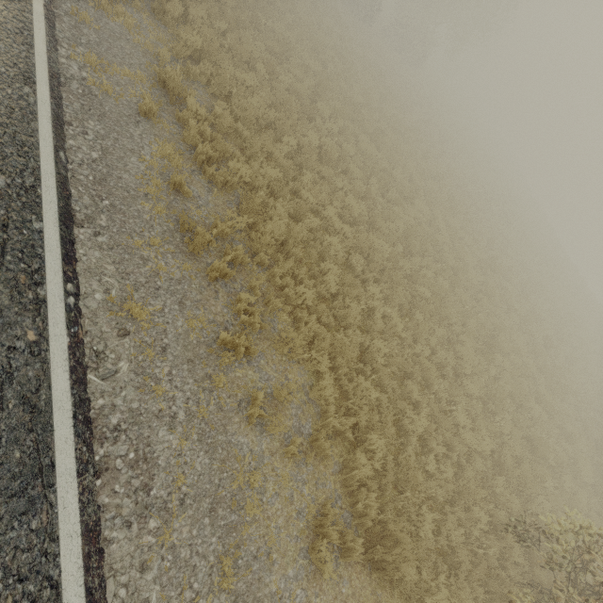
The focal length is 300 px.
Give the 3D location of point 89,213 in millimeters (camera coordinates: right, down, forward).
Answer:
(-3338, -1390, 4758)

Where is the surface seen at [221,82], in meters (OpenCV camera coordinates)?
(-2.25, -6.19, 8.52)

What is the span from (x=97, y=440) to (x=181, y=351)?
1.48m

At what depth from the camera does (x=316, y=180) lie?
31.2 ft

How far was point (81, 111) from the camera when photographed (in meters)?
5.57

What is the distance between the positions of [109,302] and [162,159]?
11.5 feet

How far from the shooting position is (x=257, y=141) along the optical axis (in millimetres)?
7988

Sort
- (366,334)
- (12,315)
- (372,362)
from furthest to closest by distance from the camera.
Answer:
(366,334)
(372,362)
(12,315)

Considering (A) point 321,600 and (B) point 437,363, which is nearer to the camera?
(A) point 321,600

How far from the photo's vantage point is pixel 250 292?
5.93 meters

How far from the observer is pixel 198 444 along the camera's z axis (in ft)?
13.6

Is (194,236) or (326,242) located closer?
(194,236)

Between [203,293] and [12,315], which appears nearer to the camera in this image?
[12,315]

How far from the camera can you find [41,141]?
15.4 ft

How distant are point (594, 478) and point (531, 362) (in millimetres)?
4584

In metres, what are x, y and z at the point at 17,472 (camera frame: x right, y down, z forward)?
(-2.78, 1.67, 2.95)

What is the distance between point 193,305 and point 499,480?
26.9ft

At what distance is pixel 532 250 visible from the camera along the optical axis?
25.3 m

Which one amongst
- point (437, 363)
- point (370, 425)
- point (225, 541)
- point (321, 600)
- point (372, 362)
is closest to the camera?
point (225, 541)

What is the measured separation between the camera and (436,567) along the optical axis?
5.62 metres

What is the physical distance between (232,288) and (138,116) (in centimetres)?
432

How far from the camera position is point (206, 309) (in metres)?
5.19
